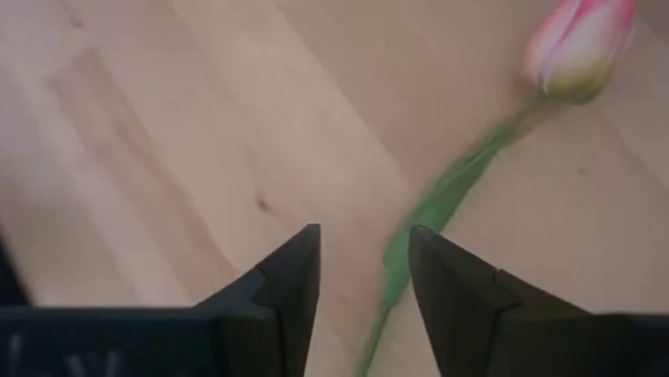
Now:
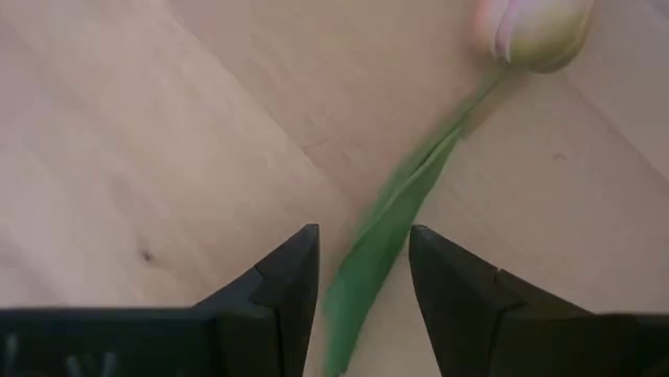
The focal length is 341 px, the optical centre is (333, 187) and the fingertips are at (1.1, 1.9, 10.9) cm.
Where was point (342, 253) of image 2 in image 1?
[398, 227]
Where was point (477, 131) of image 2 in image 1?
[517, 143]
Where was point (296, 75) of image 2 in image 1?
[381, 87]
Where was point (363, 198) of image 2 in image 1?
[422, 186]
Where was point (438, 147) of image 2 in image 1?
[479, 155]
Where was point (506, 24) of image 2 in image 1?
[546, 63]
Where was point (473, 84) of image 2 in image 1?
[517, 104]
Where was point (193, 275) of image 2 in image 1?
[292, 223]
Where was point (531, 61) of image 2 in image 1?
[564, 95]
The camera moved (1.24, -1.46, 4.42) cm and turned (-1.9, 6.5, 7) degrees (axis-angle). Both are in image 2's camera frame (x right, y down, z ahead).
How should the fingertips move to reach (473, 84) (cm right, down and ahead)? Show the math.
Same point in image 1: (517, 104)
Lens distortion: small, but the point shifts too little to triangulate reliably
Depth by eye: about 12.6 cm
Right of the camera = (x - centre x) * depth / focal length = (473 - 333) * 12.6 / 341 = 5.2 cm
Down from the camera = (y - centre y) * depth / focal length = (84 - 187) * 12.6 / 341 = -3.8 cm
From the fingertips = (right, down, depth) - fingertips = (5.2, -3.8, 12.6) - (1.1, 1.9, 10.9) = (4.1, -5.7, 1.7) cm
Between the fingers? no
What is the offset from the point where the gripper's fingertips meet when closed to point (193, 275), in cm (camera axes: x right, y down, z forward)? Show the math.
Same point in image 1: (292, 223)
Lens distortion: small
Without the rotation = (292, 223) rotated by (1.9, -6.5, -7) degrees = (256, 219)
Parallax in x = 256 - 193 = 63 px
Pixels from centre = 256 - 333 = -77 px
Depth = (focal length * move right - pixels from centre * move ahead) / parallax = (341 * 1.24 - (-77) * 4.42) / 63 = (422.84 - (-340.34)) / 63 = 763.18 / 63 = 12.1 cm
Right of the camera = (x - centre x) * depth / focal length = (193 - 333) * 12.1 / 341 = -5.0 cm
Down from the camera = (y - centre y) * depth / focal length = (275 - 187) * 12.1 / 341 = 3.1 cm
From the fingertips = (right, down, depth) - fingertips = (-5.0, 3.1, 12.1) - (1.1, 1.9, 10.9) = (-6.1, 1.2, 1.2) cm
Between the fingers? no
